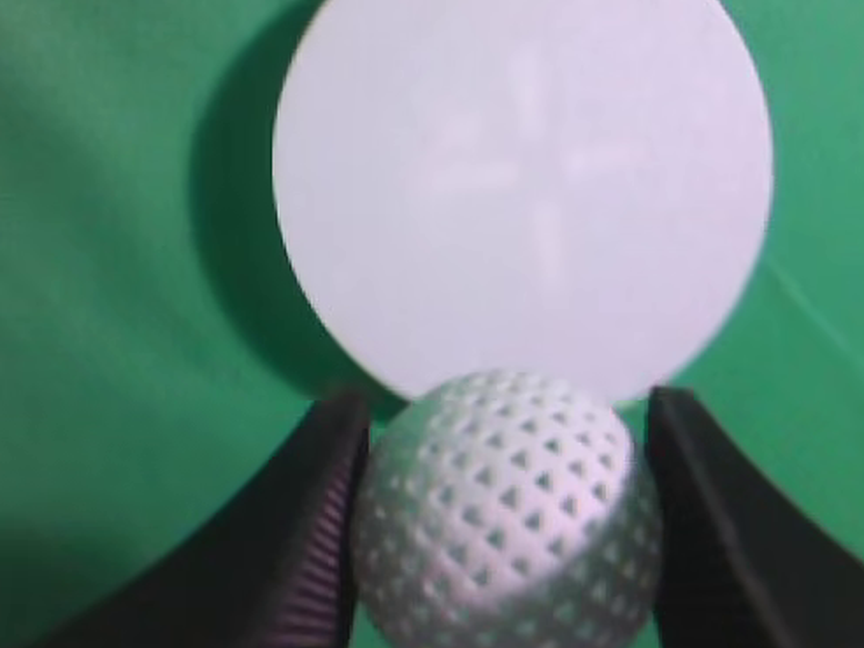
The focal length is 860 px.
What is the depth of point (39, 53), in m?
0.205
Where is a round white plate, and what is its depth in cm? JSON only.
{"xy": [524, 137], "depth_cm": 20.2}
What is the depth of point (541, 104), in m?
0.203
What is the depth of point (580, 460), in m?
0.095
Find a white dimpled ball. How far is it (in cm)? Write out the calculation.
Position in the image: (506, 525)
Endpoints: (357, 526), (659, 526)
Apparent size = 659 - 357 = 302 px
True size ≈ 3.4 cm
Distance = focal length × true size / apparent size = 860 × 3.4 / 302 = 9.7 cm
